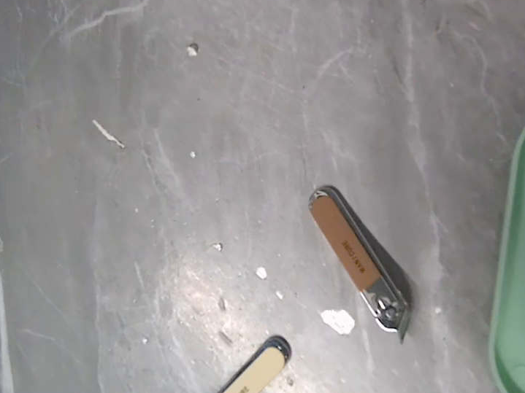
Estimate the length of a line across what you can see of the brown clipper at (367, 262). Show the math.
Real size ≈ 5.8 cm
Edges: (322, 186), (406, 326)
Size in pixels = √((406 - 322)² + (326 - 186)²) = 163 px
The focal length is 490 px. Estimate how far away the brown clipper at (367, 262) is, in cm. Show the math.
Distance = focal length · real size / size in pixels = 490 · 5.8 / 163 = 17.4 cm
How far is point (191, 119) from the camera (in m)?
0.207
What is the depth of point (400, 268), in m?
0.188
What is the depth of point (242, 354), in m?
0.206
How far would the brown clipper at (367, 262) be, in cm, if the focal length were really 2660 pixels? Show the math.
Distance = focal length · real size / size in pixels = 2660 · 5.8 / 163 = 94.7 cm
